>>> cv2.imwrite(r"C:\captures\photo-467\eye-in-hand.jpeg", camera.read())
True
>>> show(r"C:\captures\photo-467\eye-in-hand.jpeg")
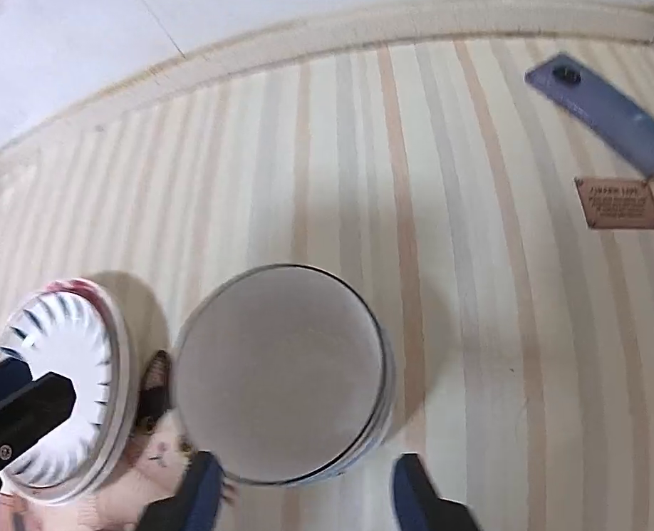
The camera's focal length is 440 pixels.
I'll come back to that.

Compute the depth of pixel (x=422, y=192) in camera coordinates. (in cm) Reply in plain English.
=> Around 34.7 centimeters.
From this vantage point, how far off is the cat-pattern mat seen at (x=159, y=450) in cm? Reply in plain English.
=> Somewhere near 30.4 centimeters.
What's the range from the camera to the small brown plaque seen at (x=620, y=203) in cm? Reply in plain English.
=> Depth: 30.1 centimeters.
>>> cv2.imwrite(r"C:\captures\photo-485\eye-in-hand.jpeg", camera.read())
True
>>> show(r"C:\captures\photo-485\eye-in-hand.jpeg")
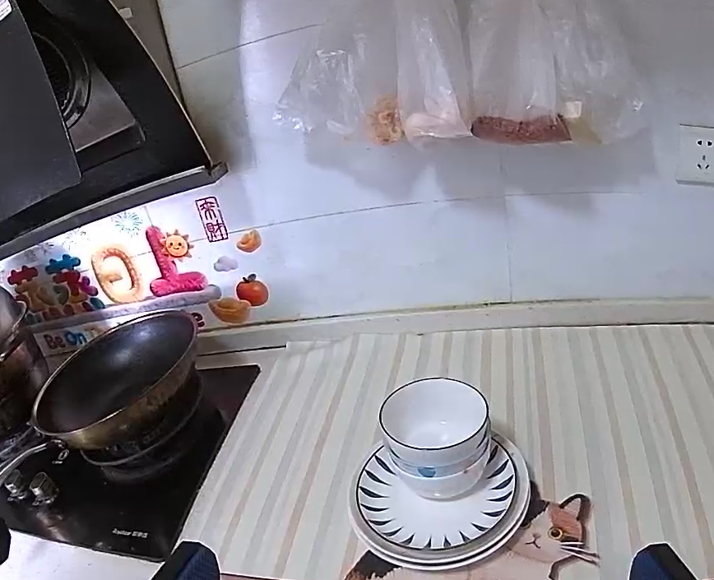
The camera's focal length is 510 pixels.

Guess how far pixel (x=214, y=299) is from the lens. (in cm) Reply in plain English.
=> The depth is 91.8 centimeters.
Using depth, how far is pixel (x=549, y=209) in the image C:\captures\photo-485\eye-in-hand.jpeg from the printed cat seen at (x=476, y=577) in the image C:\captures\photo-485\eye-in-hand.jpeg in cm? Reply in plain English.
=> Straight line: 52.0 centimeters.
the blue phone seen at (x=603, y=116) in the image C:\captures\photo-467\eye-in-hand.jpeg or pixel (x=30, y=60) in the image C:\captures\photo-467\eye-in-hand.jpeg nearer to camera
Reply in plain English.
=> The blue phone seen at (x=603, y=116) in the image C:\captures\photo-467\eye-in-hand.jpeg sits closer.
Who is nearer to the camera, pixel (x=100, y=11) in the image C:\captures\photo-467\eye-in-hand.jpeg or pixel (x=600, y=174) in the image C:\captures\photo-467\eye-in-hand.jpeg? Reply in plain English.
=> The nearer one is pixel (x=600, y=174) in the image C:\captures\photo-467\eye-in-hand.jpeg.
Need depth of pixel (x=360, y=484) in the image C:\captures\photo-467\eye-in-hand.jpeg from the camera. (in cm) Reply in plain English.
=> Looks like 26.1 centimeters.
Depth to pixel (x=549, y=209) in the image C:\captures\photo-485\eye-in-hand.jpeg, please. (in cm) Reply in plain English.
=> Estimated at 70.8 centimeters.
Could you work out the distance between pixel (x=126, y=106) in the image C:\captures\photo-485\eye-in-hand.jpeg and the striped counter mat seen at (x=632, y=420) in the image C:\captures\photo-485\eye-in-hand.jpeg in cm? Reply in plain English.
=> roughly 82.7 centimeters
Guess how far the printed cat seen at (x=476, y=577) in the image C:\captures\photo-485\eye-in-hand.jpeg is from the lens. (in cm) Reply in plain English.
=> It's 44.4 centimeters away.
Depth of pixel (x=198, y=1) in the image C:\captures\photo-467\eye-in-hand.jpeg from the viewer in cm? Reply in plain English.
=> I'd say 39.0 centimeters.
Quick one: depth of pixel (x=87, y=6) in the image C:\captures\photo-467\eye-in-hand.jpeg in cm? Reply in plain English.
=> The camera is 36.4 centimeters from pixel (x=87, y=6) in the image C:\captures\photo-467\eye-in-hand.jpeg.
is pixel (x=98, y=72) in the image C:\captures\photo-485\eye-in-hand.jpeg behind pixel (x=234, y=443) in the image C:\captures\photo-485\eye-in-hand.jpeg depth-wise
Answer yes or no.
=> no
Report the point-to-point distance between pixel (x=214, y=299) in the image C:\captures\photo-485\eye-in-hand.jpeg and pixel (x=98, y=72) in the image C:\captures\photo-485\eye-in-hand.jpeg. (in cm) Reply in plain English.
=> Straight line: 47.1 centimeters.
